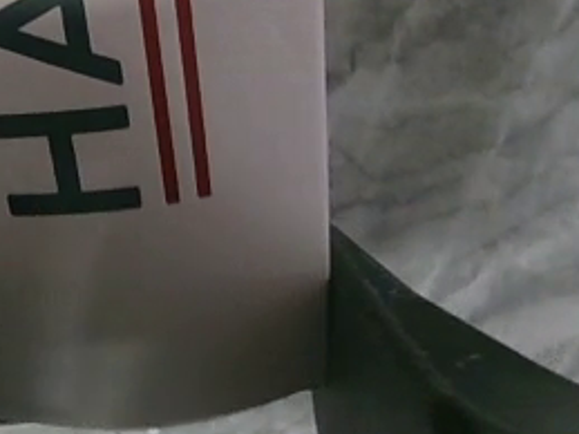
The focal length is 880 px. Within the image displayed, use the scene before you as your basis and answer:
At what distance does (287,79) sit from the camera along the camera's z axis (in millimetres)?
102

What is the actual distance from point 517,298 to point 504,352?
3.22 inches

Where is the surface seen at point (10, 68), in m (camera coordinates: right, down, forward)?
(-0.032, -0.017, 0.096)

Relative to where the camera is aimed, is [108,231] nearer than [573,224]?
Yes

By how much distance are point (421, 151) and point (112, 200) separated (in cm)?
6.5

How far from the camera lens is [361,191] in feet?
0.510

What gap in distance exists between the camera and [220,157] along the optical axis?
0.344 ft

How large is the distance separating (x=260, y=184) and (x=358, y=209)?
52 millimetres

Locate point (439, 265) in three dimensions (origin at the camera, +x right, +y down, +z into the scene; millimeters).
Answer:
(27, 8, 167)

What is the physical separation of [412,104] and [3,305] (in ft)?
0.242

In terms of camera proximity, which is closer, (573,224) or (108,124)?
(108,124)

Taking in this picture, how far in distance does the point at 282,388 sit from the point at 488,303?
0.061 m

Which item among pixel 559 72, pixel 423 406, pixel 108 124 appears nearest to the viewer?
pixel 423 406

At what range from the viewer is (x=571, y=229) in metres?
0.167

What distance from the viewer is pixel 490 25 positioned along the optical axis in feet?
0.465

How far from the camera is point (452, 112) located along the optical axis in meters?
0.150

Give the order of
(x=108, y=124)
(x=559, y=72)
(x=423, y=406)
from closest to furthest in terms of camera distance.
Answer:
(x=423, y=406) → (x=108, y=124) → (x=559, y=72)

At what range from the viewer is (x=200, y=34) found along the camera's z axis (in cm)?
9.6

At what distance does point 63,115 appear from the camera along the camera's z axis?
0.099 m

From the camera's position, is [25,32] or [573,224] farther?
[573,224]

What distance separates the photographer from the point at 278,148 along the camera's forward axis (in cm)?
10.6

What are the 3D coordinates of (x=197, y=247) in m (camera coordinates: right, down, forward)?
(-0.012, 0.004, 0.111)

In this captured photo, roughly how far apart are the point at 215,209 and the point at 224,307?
0.050 ft
